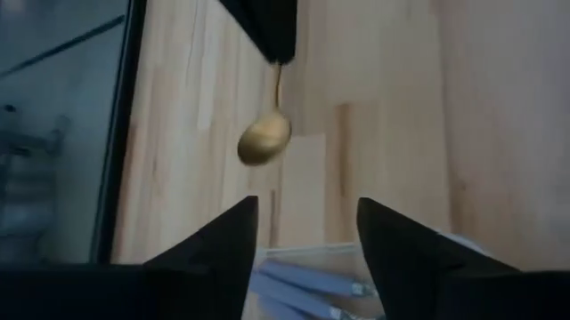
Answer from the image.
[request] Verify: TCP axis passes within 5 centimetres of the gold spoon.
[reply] Yes
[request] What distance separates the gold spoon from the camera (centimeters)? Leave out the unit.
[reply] 17.5
